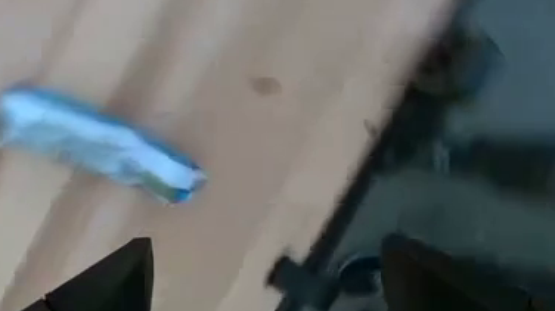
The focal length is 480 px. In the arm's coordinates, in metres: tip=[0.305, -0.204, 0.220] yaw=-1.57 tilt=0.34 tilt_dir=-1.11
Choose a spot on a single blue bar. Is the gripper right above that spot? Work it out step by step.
Single blue bar: pixel (99, 148)
Going straight down, the gripper lands at: (138, 135)
Error right in the image ~ -0.024 m
Error up in the image ~ -0.008 m
Image right, in the arm's axes = (cos(yaw), sin(yaw)) = (cos(-1.57), sin(-1.57)) = (0.001, -1.000)
Image up, in the arm's axes = (-sin(yaw), cos(yaw)) = (1.000, 0.001)
Move = error right * image right + error up * image up = -0.024 * (0.001, -1.000) + (-0.008) * (1.000, 0.001) = (-0.008, 0.024) m
New position = tip + move = (0.305, -0.204) + (-0.008, 0.024) = (0.297, -0.180) m
Distance to move = sqrt((-0.008)**2 + 0.024**2) = 0.025 m
Lined up (within 0.02 m)? 0.025 >= 0.02, so no
